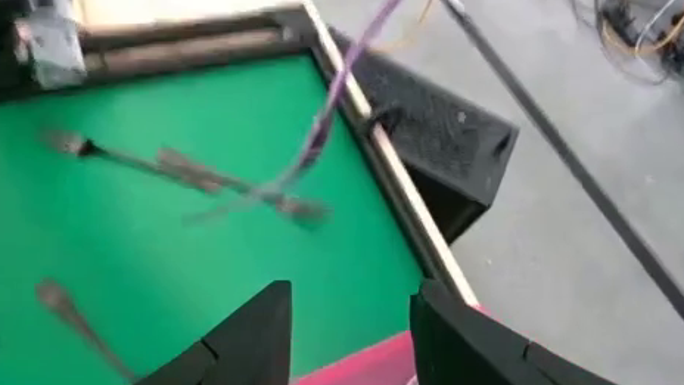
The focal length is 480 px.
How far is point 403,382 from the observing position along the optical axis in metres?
0.454

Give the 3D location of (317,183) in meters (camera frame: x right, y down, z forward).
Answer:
(-0.029, -0.010, 0.558)

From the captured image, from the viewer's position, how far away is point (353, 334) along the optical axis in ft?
1.554

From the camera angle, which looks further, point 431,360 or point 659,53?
point 659,53

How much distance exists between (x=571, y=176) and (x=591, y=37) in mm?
972

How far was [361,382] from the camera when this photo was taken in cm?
44.6

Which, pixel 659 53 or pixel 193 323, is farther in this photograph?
pixel 659 53

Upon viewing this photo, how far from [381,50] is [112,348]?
184.6cm

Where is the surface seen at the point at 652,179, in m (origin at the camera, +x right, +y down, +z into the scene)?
(1.255, -0.050, 2.033)

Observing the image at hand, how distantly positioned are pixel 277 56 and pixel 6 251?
15.56 inches

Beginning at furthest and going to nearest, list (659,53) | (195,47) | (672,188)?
(659,53) → (672,188) → (195,47)

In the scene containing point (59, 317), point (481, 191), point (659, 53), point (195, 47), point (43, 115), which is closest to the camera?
point (59, 317)

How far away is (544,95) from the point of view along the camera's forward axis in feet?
7.092

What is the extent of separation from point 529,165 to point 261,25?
4.931 feet

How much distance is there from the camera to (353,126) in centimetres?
60.3

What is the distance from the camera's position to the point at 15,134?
1.609ft

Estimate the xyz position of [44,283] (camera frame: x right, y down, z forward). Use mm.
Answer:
(-277, 85, 419)

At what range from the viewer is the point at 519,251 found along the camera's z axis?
65.59 inches

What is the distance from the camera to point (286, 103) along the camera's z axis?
0.606m

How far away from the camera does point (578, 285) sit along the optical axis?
5.420 feet

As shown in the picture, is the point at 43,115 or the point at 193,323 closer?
the point at 193,323

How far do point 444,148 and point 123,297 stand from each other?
737mm

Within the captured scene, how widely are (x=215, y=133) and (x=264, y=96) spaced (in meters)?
0.086
